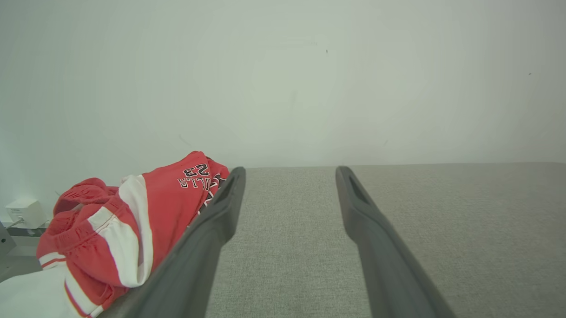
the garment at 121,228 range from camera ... 0.217 meters
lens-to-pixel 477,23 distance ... 0.515 meters
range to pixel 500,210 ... 0.316 meters
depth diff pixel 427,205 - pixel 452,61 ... -0.220 meters
